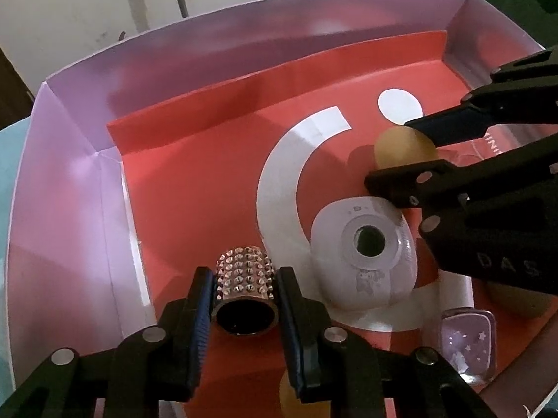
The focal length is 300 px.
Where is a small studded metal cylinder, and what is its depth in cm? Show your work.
Pixel: (244, 286)
Endpoints: (215, 293), (272, 289)
Size in the image = sqrt((272 - 215)**2 + (293 - 289)**2) = 57 px
Physical size ~ 2.0 cm
Distance from the camera = focal length * physical size / size in the image = 300 * 2.0 / 57 = 10.5 cm
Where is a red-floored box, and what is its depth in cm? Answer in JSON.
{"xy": [196, 161], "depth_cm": 16.9}
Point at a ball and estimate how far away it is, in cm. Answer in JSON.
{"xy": [400, 149], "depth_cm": 14.1}
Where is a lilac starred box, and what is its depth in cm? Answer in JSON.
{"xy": [467, 341], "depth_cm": 8.8}
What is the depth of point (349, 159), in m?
0.16
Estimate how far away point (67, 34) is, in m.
0.83
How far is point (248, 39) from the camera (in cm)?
15.3
